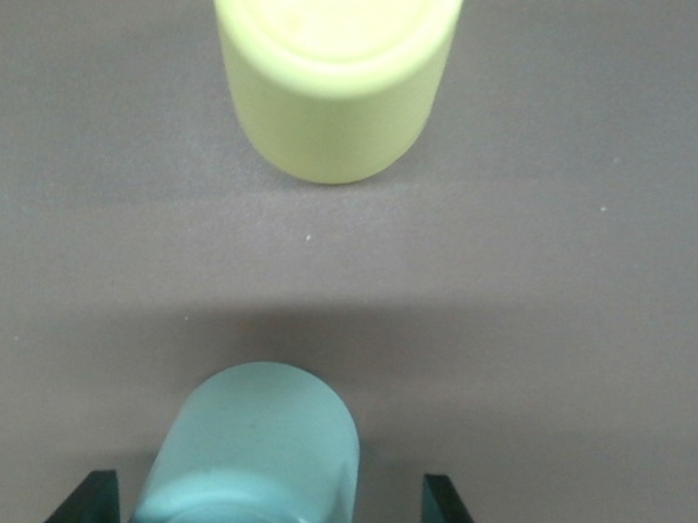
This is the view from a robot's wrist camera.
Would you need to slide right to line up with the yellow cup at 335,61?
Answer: Yes
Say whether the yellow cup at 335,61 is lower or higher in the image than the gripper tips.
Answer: Higher
